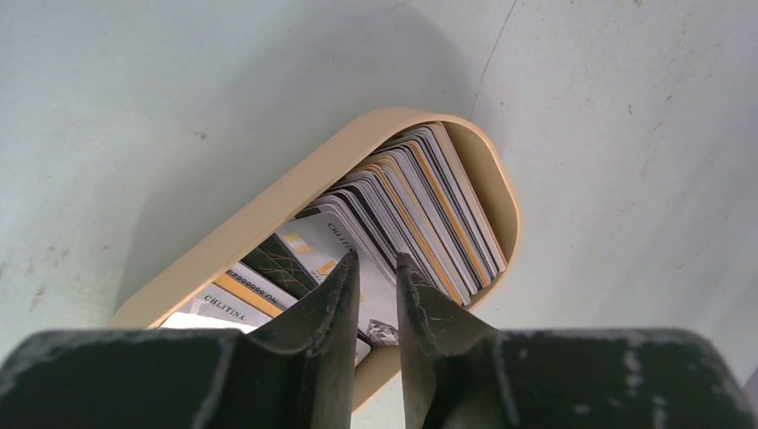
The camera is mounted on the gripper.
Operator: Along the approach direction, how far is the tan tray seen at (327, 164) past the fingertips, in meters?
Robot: 0.024 m.
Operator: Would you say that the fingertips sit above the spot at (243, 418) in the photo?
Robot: Yes.
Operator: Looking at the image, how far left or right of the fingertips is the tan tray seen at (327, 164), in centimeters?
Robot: Left: 1.8 cm.
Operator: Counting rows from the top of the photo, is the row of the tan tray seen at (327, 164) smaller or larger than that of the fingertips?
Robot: Smaller.
